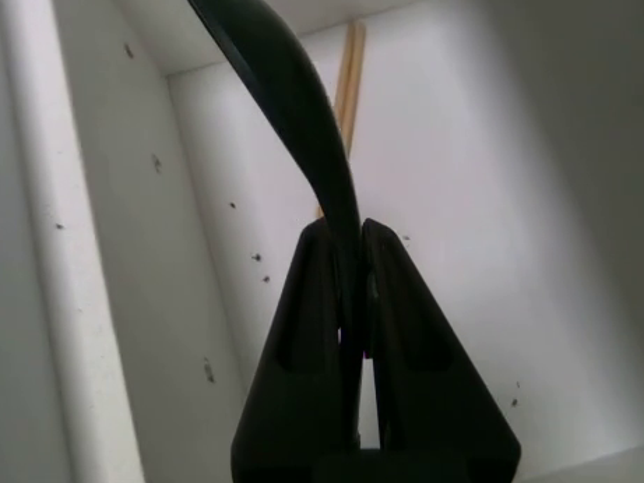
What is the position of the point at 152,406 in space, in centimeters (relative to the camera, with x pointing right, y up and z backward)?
(-5.2, -5.0, -13.6)

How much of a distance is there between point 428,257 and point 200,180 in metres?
0.146

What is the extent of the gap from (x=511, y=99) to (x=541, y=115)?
0.063ft

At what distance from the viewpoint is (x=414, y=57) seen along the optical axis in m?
0.281

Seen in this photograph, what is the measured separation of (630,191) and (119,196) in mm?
263

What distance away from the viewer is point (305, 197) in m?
0.270

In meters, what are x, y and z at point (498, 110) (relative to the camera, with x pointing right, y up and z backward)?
(0.105, 0.078, -0.271)

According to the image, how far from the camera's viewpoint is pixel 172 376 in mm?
158

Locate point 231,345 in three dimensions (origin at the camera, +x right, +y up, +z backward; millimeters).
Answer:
(-51, -58, -252)

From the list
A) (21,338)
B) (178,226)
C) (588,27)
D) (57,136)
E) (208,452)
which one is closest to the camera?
(21,338)

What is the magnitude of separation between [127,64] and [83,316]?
0.483ft

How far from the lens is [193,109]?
0.949ft

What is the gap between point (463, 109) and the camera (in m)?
0.273

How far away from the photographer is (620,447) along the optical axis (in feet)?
0.755

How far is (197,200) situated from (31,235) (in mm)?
152

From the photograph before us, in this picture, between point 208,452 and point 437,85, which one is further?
point 437,85

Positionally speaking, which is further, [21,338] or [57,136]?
[57,136]

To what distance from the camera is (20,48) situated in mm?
141

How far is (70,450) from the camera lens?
0.116m

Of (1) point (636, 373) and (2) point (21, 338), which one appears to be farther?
(1) point (636, 373)

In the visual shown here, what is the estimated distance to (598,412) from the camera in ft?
0.770

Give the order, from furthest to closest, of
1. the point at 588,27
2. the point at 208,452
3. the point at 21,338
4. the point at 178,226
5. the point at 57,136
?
1. the point at 588,27
2. the point at 178,226
3. the point at 208,452
4. the point at 57,136
5. the point at 21,338

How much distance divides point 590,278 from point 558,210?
41 mm
